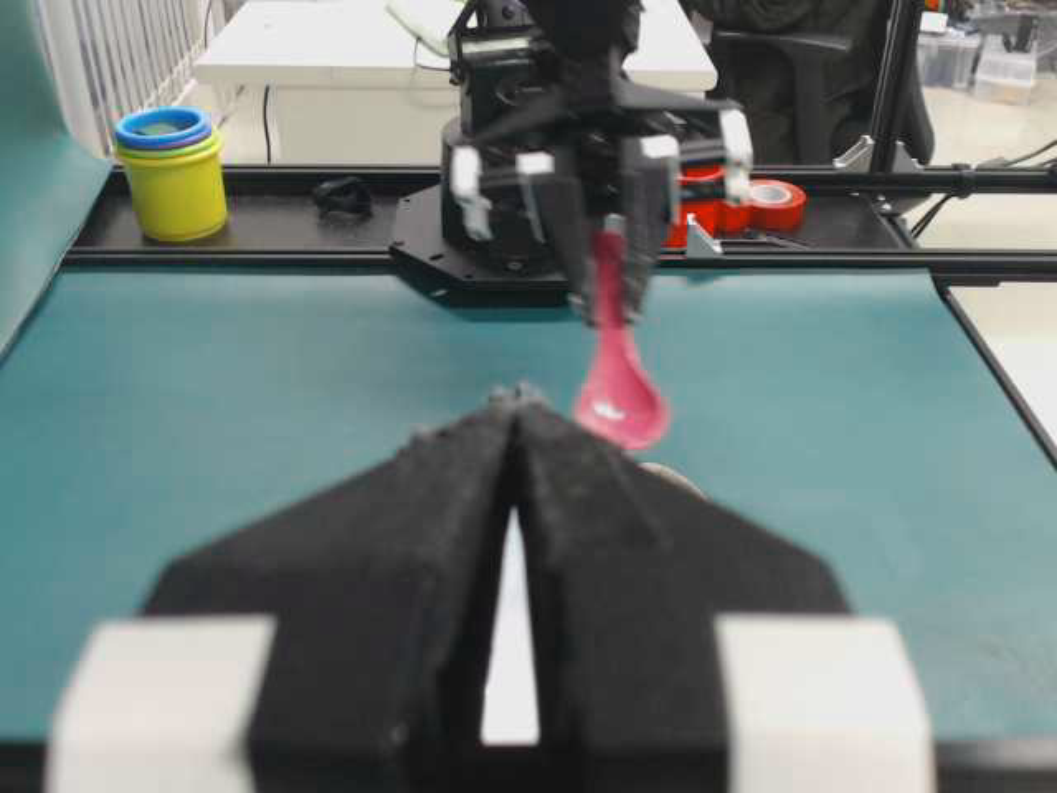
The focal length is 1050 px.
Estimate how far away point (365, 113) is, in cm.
144.4
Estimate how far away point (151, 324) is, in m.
0.707
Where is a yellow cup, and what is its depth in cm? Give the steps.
Location: (170, 174)
Endpoints: (132, 198), (224, 183)
Apparent span = sqrt((224 - 132)^2 + (198 - 183)^2) = 93 px
Real span ≈ 6.9 cm
Distance = focal length * real span / apparent span = 1050 * 6.9 / 93 = 77.9 cm
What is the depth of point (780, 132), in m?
1.890
